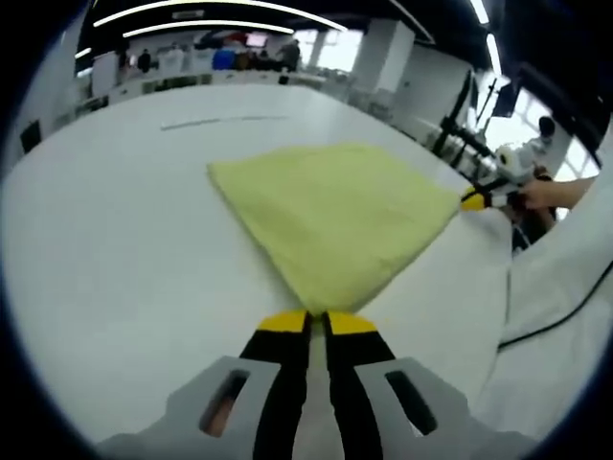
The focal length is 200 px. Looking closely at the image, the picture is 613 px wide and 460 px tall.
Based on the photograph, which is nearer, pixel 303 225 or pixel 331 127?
pixel 303 225

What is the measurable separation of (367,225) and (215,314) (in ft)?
0.519

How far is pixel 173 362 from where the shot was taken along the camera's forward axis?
0.077 metres

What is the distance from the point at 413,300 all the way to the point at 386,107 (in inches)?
141.00

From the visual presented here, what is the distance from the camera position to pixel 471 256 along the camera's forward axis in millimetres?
224

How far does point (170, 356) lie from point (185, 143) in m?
0.292

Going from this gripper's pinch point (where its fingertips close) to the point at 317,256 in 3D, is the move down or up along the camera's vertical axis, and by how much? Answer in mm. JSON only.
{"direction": "up", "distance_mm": 26}

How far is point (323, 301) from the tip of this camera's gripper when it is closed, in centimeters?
1.1

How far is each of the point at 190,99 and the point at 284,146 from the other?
46.2 centimetres

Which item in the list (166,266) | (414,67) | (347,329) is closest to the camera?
(347,329)

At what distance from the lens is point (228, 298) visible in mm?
120

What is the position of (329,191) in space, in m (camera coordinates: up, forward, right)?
(0.038, 0.229, 0.017)

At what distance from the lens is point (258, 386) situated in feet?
0.162

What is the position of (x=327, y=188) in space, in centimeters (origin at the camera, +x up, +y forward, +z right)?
(4.2, 23.1, 1.4)

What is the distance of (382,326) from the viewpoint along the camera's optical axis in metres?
0.131

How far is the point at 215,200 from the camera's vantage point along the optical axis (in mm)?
181

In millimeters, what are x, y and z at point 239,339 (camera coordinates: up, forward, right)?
(-69, 103, -45)

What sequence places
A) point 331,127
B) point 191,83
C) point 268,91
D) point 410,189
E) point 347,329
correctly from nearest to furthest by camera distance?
point 347,329
point 410,189
point 331,127
point 268,91
point 191,83

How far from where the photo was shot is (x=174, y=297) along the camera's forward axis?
107 mm

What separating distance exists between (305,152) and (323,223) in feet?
0.500

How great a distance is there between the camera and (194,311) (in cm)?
10.5

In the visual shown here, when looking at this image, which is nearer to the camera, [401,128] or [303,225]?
[303,225]

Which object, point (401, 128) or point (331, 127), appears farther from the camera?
point (401, 128)

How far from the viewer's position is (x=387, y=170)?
325 millimetres

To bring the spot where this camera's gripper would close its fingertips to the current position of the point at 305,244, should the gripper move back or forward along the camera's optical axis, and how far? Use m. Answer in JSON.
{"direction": "forward", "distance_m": 0.039}

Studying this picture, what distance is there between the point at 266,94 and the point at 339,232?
686mm

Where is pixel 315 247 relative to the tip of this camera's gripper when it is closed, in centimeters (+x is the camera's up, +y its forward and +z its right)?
(3.2, 3.8, 0.3)
